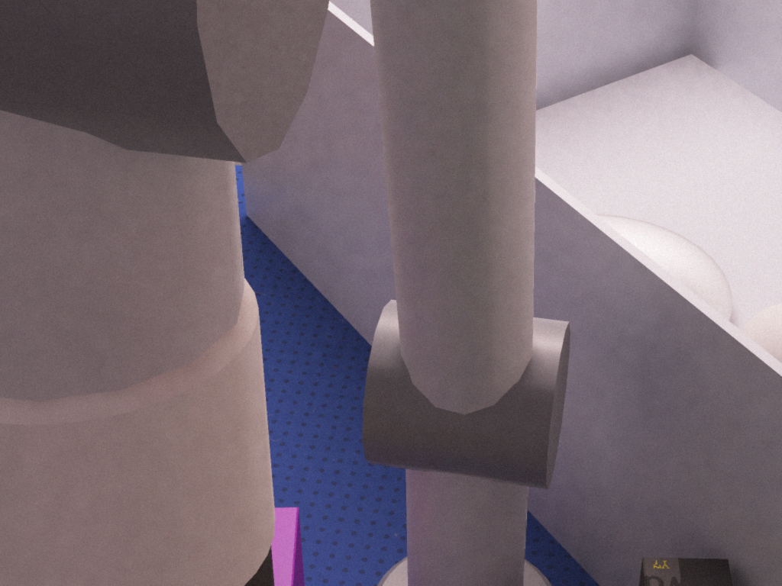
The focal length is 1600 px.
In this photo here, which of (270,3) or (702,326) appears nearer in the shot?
(270,3)

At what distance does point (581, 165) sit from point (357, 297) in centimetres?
23.9

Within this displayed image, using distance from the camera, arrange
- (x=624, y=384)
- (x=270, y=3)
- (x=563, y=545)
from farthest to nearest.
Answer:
(x=563, y=545), (x=624, y=384), (x=270, y=3)

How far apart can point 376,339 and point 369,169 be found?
0.253 m

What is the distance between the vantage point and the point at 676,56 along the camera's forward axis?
1.259m

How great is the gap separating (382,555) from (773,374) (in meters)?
0.290

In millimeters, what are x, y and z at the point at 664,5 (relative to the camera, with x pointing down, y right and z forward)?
(-219, 208, 1221)

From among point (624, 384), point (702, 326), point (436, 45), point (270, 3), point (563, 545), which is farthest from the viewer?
point (563, 545)

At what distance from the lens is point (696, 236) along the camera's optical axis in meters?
1.081

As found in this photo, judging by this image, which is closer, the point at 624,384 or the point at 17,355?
the point at 17,355

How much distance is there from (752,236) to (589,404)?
0.338 m

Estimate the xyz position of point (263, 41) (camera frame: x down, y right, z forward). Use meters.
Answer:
(-0.035, -0.017, 0.220)

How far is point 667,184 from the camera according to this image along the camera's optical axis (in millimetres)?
1129

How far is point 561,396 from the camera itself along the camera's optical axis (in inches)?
27.83

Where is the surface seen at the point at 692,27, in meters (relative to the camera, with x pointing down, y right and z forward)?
(-0.208, 0.235, 1.251)

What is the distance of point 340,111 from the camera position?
0.922 metres

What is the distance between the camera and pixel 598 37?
120.1cm

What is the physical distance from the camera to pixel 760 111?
3.938ft

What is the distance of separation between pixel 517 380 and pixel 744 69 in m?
0.631

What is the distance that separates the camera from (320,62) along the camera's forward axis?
0.922m

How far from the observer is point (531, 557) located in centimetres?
86.4

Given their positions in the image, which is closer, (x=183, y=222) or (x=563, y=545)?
(x=183, y=222)
